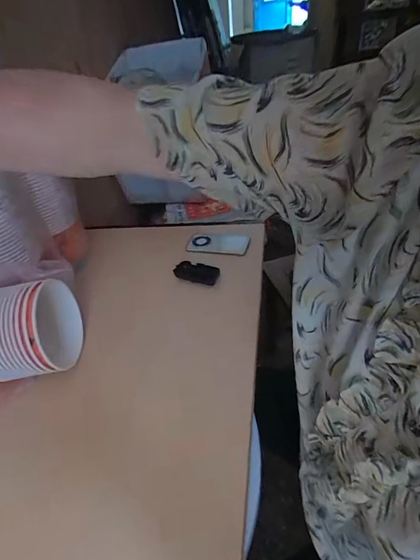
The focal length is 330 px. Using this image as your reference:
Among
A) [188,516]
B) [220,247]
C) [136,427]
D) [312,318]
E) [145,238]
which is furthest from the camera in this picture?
[145,238]

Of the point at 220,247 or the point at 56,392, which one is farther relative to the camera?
the point at 220,247

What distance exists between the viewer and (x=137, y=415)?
20.46 inches

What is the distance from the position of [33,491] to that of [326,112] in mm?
546

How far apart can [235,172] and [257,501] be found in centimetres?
45.1

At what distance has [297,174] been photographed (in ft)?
0.857

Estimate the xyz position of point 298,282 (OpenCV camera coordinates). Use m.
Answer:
(0.084, 0.003, 0.317)

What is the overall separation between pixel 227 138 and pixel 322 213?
0.097 m

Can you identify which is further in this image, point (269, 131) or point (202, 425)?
point (202, 425)

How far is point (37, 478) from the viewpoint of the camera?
44.9 cm

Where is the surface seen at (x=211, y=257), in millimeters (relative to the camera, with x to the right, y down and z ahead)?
(5, -61, 895)

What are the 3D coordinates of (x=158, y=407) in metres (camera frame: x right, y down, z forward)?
(-0.082, 0.202, 0.532)

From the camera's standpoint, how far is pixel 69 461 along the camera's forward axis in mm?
469

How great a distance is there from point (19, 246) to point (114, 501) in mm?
483

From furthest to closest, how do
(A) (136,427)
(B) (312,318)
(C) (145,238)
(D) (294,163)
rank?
(C) (145,238)
(A) (136,427)
(B) (312,318)
(D) (294,163)

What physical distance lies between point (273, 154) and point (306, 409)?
0.894 feet

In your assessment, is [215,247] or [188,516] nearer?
[188,516]

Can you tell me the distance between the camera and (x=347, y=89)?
226 mm

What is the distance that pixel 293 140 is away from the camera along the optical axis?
251mm

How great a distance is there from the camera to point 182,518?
459 mm

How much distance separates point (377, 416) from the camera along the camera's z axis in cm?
26.7

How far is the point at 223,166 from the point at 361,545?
445 millimetres

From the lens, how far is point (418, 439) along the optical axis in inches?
9.10
